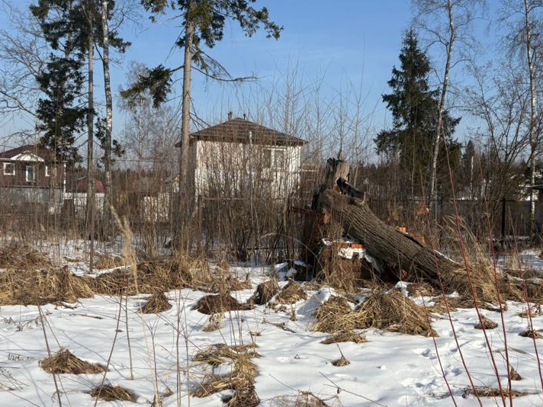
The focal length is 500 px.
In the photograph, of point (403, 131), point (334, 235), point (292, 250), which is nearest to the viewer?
point (334, 235)

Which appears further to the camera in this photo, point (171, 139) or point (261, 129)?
point (171, 139)

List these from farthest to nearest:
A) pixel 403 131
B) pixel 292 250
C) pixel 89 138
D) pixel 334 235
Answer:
pixel 403 131, pixel 89 138, pixel 292 250, pixel 334 235

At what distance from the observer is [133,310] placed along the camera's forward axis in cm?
530

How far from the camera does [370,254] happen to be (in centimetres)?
660

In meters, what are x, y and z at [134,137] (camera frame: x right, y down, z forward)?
(-9.06, -4.36, 33.32)

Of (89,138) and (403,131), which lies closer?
(89,138)

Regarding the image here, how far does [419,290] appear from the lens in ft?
18.7

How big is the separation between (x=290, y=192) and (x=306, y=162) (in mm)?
1043

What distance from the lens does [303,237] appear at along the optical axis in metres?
7.52

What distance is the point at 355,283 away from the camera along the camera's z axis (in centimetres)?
641

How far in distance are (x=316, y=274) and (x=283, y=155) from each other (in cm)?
314

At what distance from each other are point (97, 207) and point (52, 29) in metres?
8.13

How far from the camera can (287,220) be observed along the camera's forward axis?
865 cm

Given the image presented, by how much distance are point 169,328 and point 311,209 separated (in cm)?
348

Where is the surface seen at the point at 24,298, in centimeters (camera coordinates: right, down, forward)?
(-268, 104, 545)

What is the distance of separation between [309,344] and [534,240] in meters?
9.51

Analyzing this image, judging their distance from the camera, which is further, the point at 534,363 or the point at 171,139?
the point at 171,139

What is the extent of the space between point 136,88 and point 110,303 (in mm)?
6965

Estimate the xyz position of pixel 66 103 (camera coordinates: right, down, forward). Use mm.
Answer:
(-7449, -3642, 18399)

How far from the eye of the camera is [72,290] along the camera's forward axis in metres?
5.84

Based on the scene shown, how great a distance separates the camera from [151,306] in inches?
208

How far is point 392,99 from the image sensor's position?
81.1 ft
